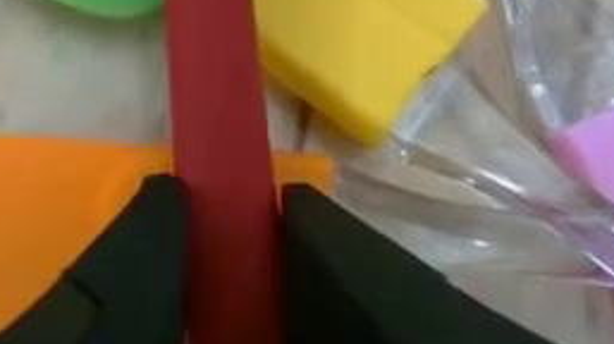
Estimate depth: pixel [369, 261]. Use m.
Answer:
0.084 m
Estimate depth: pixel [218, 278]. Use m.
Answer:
0.093 m
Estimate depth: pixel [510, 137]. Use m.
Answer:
0.132 m
